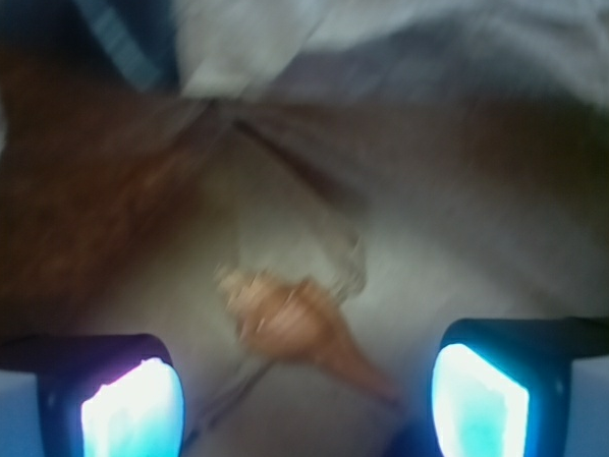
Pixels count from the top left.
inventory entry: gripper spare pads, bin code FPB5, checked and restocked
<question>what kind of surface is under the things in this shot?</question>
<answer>it's a dim, blurry surface with greyish-beige and brown patches.</answer>
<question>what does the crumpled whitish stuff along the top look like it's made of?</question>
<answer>it looks like thin fabric or plastic, but it's too blurry to be certain.</answer>
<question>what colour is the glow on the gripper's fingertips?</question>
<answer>bright cyan-white</answer>
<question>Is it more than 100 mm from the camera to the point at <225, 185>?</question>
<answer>yes</answer>
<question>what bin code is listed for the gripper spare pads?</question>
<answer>the bin code listed is FPB5.</answer>
